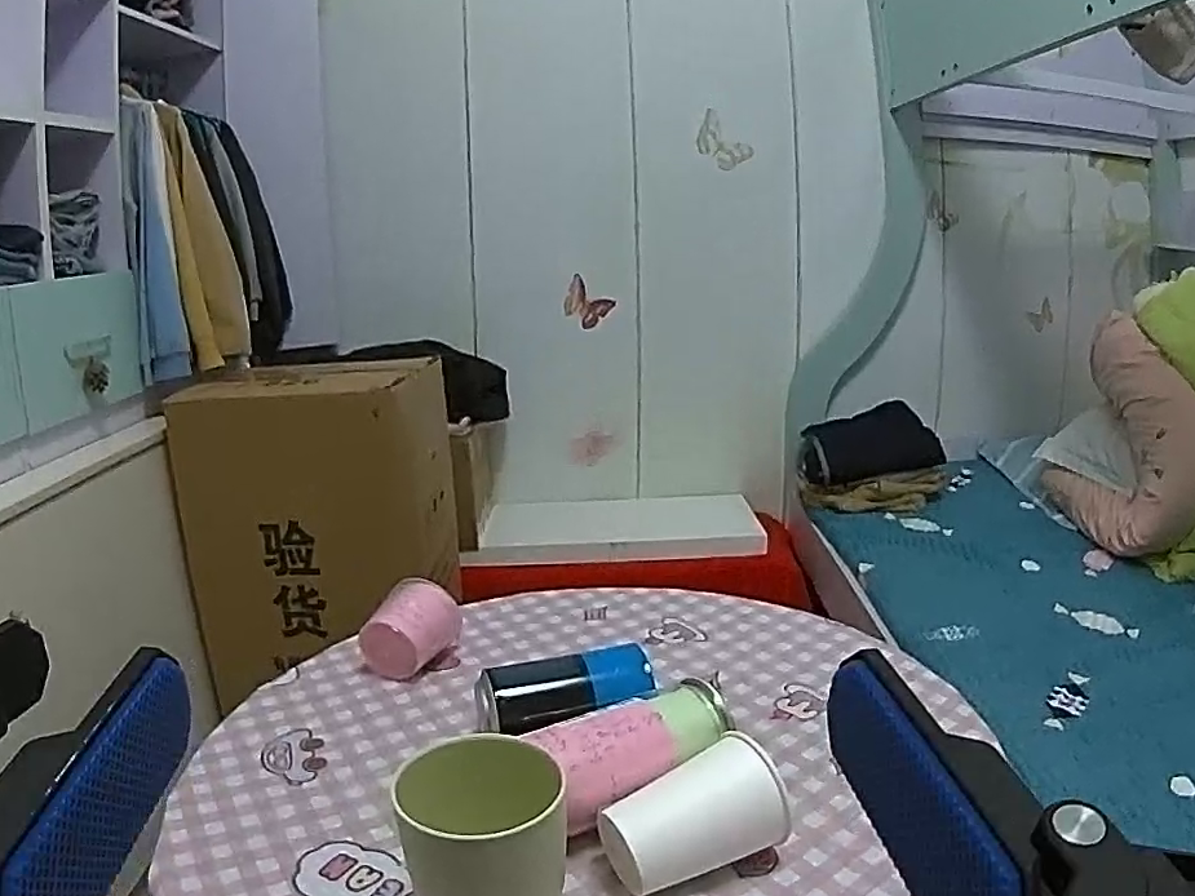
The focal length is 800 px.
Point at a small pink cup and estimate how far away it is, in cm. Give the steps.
Location: (414, 628)
Endpoints: (371, 669), (448, 592)
Span in the image = √((448 - 371)² + (669 - 592)²) = 109 px
True span ≈ 8.8 cm
Depth = focal length × true span / span in the image = 800 × 8.8 / 109 = 64.6 cm
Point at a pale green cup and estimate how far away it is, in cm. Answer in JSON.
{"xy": [478, 802], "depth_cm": 35.9}
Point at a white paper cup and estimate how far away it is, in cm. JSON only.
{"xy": [722, 802], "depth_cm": 36.0}
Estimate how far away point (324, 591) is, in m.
1.320
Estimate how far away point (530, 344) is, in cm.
189.6
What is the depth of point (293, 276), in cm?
183.4
